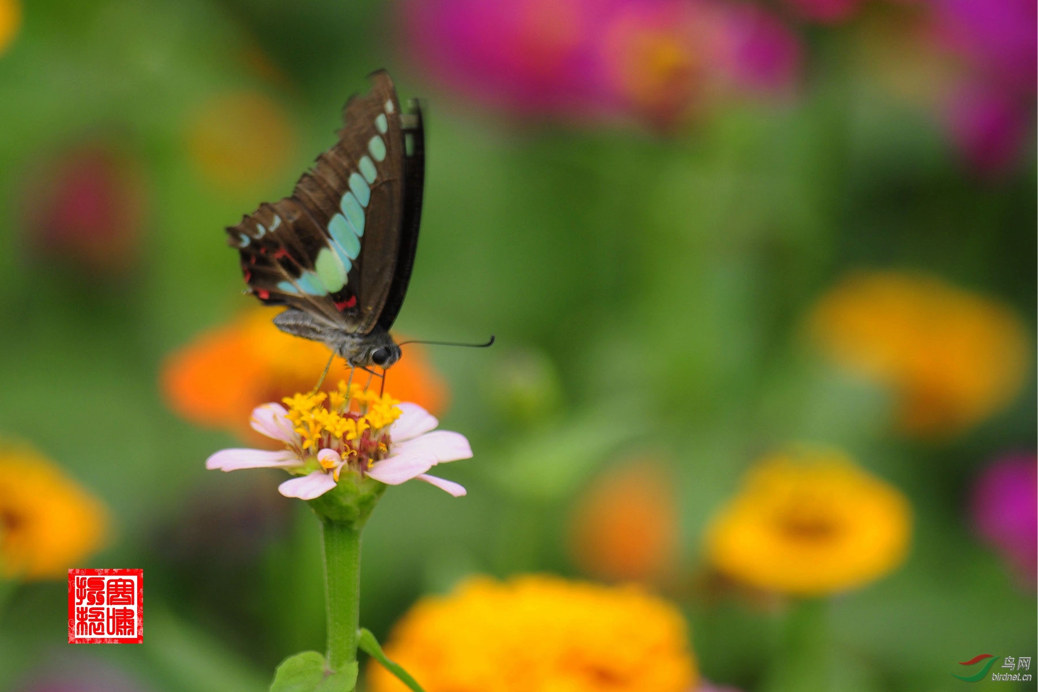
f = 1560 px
more distant: the green flower stem at (342, 590) or the butterfly at (343, 233): The butterfly.
longest side of the orange blurred flower at (272, 372): 62 mm.
front-most of the orange blurred flower at (272, 372), the pink zinnia flower at (347, 443): The pink zinnia flower.
